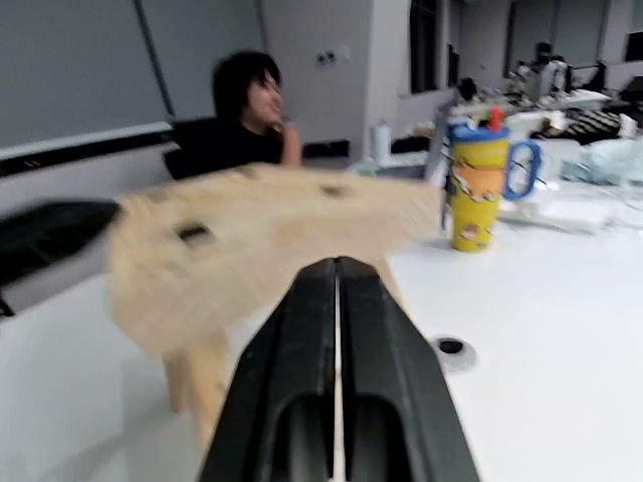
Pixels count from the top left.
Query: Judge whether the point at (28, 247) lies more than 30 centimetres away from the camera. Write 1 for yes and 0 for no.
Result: 0
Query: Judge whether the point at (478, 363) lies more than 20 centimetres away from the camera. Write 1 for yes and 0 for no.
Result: 1
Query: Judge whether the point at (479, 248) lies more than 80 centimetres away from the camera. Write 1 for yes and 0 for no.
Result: 0
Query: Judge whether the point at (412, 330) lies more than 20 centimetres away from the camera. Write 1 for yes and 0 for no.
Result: 0
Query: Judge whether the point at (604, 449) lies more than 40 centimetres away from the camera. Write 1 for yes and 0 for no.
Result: 0
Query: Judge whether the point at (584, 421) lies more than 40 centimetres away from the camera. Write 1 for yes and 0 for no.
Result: 0
